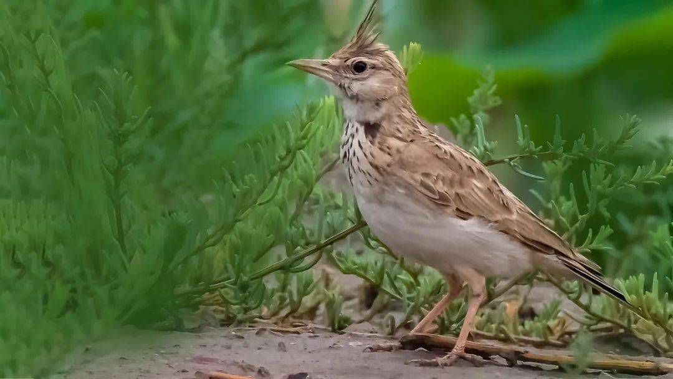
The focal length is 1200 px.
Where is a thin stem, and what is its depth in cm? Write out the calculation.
Location: (280, 262)
Opposite edges: (177, 294), (365, 224)
Apparent size = sqrt((365 - 177)^2 + (294 - 224)^2) = 201 px
True size: about 8.0 cm
Distance = focal length * true size / apparent size = 1200 * 8.0 / 201 = 47.8 cm
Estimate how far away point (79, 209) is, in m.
0.36
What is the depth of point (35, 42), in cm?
40.0
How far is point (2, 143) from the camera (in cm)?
39.9
